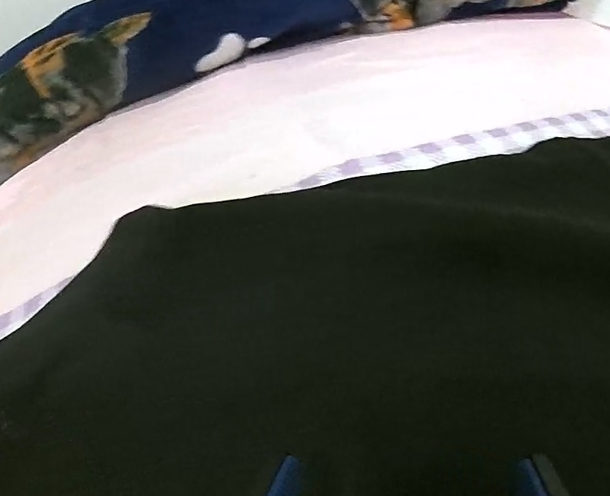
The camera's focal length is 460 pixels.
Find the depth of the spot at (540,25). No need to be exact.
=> Approx. 19 in
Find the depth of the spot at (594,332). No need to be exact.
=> Approx. 6 in
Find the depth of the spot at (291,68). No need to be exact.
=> Approx. 16 in
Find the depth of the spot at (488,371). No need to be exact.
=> Approx. 6 in
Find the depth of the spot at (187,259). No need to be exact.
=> Approx. 8 in
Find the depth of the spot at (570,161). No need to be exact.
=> Approx. 10 in
